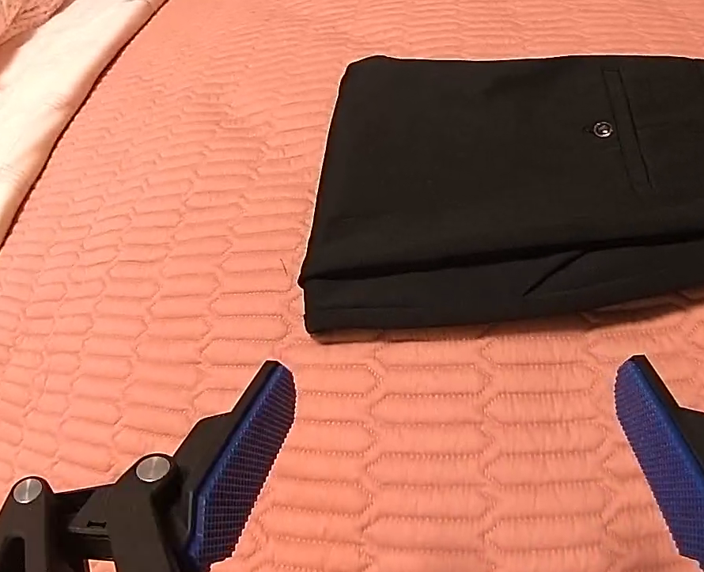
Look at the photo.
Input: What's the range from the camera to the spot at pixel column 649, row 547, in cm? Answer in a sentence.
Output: The spot at pixel column 649, row 547 has a depth from the camera of 20.6 cm.
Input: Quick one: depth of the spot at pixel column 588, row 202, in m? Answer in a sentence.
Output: Looking through the camera, the spot at pixel column 588, row 202 is about 0.293 m away.
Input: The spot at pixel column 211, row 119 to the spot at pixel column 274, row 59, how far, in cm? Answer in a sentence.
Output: The distance separating the spot at pixel column 211, row 119 and the spot at pixel column 274, row 59 is roughly 11.6 cm.
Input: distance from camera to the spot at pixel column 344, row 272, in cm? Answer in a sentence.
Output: The spot at pixel column 344, row 272 is at a depth of 32.3 cm.
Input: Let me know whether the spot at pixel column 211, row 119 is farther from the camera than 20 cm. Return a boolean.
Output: true
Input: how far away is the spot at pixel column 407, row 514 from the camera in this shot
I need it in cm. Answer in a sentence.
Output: The estimated depth of the spot at pixel column 407, row 514 from the camera is 25.6 cm.
